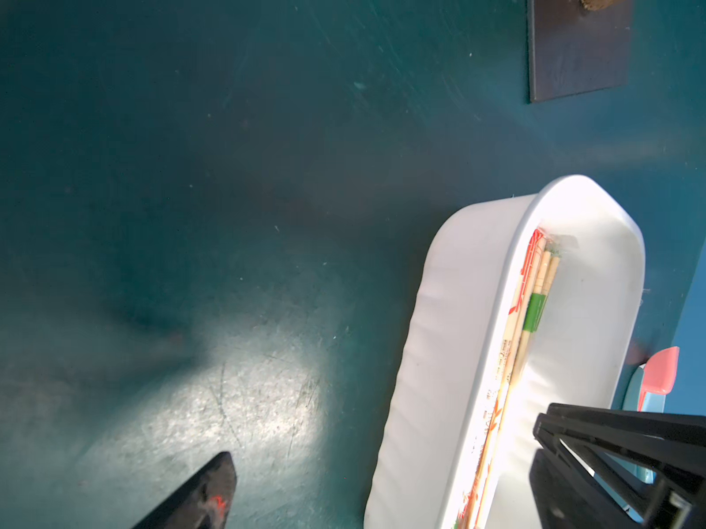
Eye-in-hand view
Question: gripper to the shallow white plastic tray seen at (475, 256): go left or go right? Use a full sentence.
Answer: The lateral correction needed for the shallow white plastic tray seen at (475, 256) is to the right.

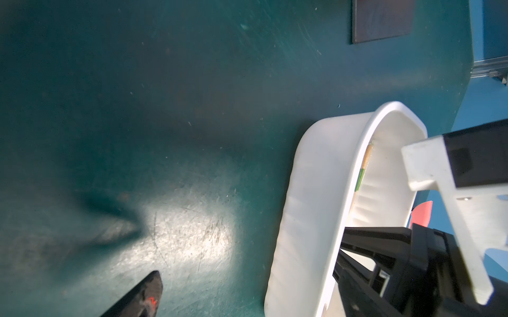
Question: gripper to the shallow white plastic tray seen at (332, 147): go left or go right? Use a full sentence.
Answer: The lateral correction needed for the shallow white plastic tray seen at (332, 147) is to the right.

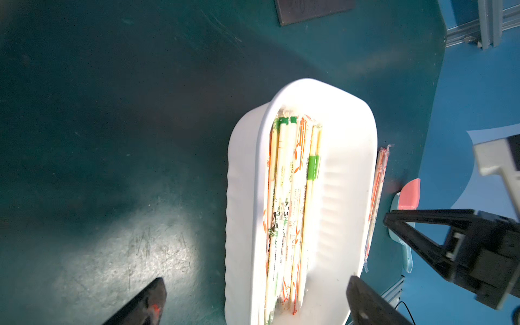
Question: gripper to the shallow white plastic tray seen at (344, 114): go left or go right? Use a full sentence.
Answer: The lateral correction needed for the shallow white plastic tray seen at (344, 114) is to the right.

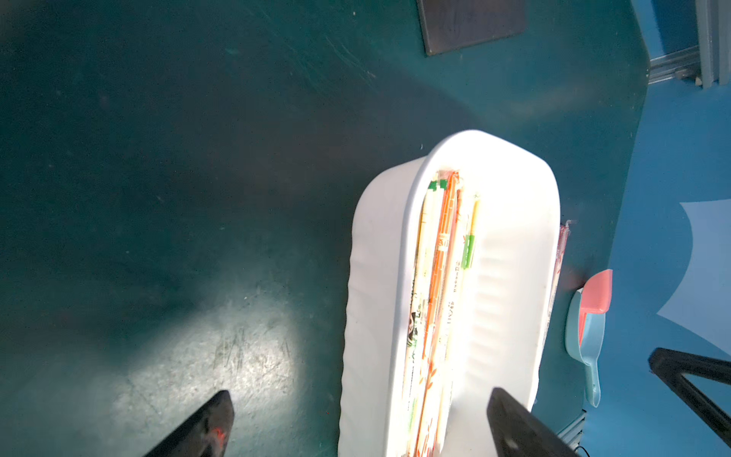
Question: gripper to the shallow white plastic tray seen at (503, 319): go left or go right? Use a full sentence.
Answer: The lateral correction needed for the shallow white plastic tray seen at (503, 319) is to the right.

